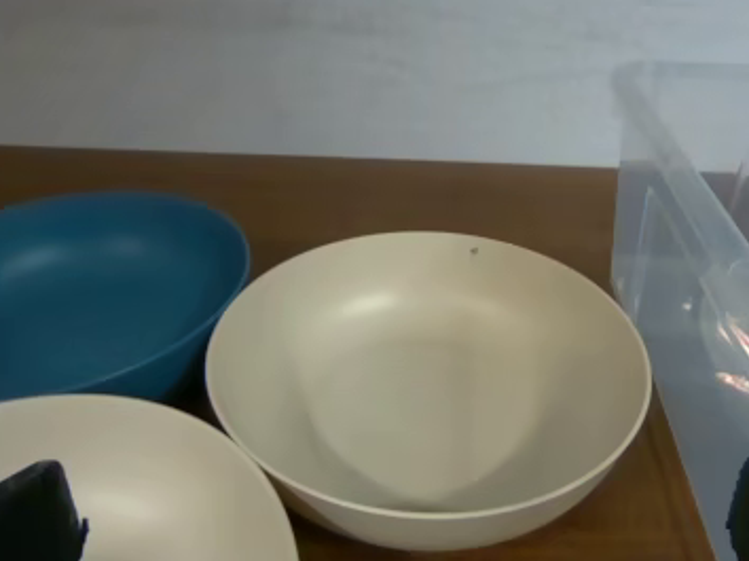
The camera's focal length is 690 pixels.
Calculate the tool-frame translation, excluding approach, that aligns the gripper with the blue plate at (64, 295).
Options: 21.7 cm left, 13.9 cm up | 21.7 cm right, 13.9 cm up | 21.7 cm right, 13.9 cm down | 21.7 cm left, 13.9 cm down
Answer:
21.7 cm left, 13.9 cm down
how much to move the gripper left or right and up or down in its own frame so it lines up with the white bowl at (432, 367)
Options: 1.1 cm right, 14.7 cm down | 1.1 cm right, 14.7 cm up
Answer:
1.1 cm right, 14.7 cm down
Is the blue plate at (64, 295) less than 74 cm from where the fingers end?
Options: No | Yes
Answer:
Yes
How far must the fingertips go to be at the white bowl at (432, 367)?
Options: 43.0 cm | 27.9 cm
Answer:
27.9 cm
